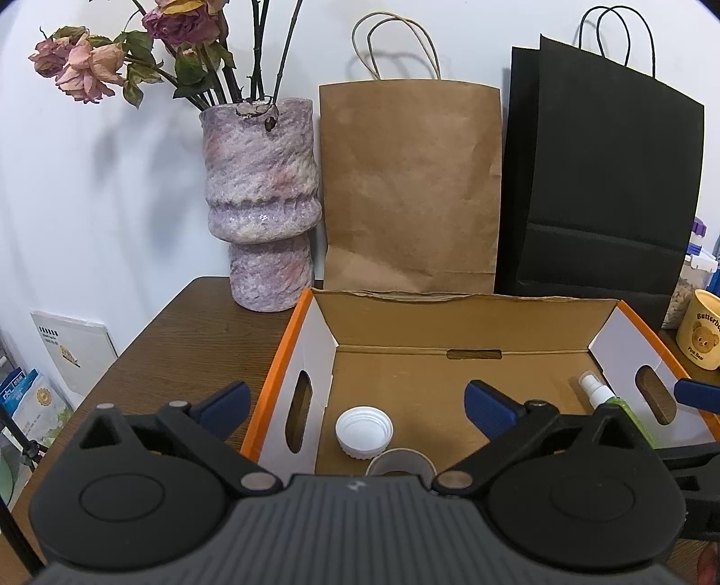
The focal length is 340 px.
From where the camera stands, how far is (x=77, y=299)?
0.609 meters

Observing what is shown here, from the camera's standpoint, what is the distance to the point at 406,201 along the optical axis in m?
0.358

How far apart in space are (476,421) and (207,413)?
0.101m

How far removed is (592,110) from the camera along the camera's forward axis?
0.237 metres

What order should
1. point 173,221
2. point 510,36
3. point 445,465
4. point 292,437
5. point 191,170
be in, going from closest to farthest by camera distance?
point 292,437 → point 445,465 → point 510,36 → point 191,170 → point 173,221

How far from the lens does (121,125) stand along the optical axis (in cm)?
40.0

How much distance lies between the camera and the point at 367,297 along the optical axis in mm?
304

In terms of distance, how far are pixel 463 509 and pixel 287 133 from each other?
336mm

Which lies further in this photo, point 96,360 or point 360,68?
point 96,360

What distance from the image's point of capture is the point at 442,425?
25.3 cm

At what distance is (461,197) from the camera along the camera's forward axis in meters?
0.345

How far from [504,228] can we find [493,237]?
22mm

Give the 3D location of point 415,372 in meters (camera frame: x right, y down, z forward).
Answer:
(0.054, 0.068, 0.308)

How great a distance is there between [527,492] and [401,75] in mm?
428

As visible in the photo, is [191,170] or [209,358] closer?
[209,358]

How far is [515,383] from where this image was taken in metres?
0.289

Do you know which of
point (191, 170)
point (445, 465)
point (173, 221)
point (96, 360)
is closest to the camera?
point (445, 465)

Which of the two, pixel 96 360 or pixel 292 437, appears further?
pixel 96 360

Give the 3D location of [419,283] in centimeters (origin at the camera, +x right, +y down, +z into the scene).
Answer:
(7.1, -1.9, 38.7)

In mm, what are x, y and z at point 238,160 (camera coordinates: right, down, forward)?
(-118, -137, 295)

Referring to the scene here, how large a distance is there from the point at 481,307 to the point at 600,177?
19.7cm

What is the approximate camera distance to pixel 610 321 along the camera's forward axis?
28.9 centimetres

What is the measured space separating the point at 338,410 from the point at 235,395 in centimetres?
15.9
